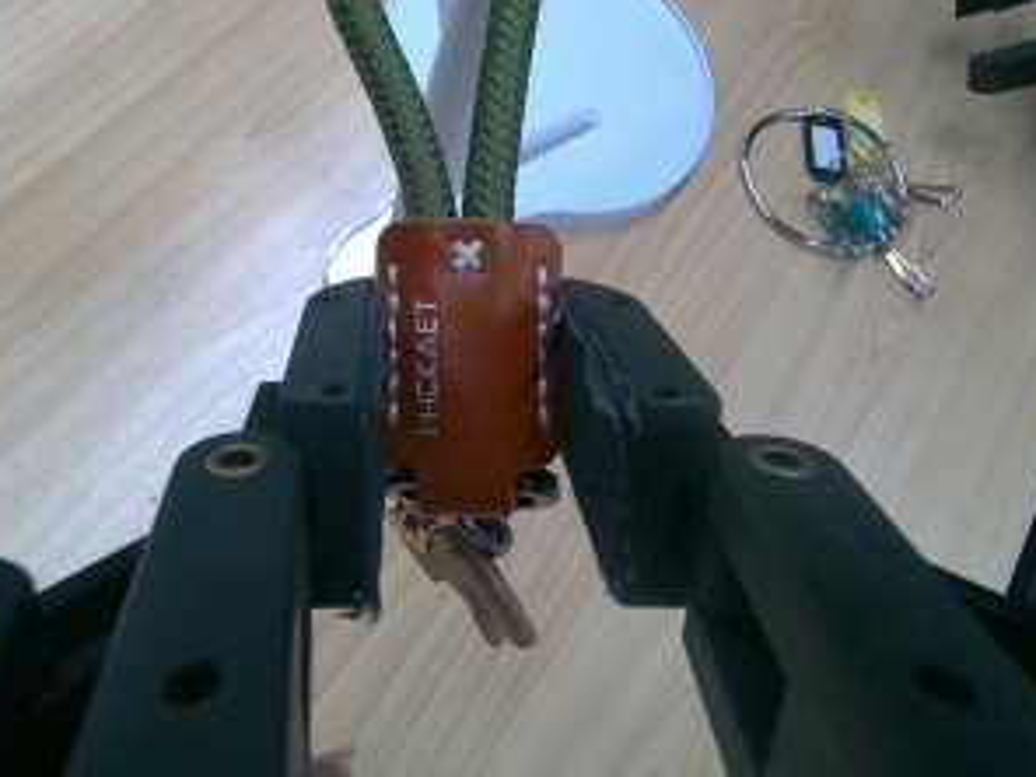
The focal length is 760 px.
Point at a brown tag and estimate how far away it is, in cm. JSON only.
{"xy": [467, 271], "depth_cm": 10.0}
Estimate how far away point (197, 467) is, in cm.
7.4
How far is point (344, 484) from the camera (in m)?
0.08
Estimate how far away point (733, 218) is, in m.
0.37
